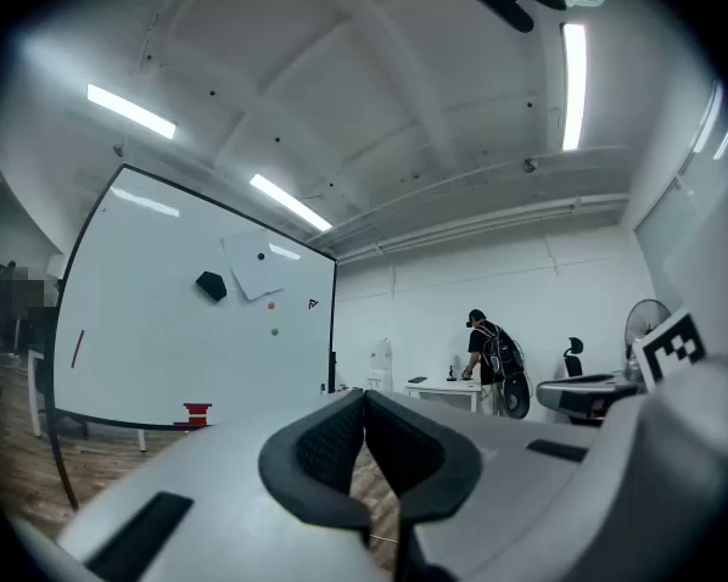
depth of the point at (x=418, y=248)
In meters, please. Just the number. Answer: 3.37
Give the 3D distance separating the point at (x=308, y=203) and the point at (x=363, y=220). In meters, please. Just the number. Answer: 1.13
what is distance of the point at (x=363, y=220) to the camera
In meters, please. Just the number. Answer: 3.52
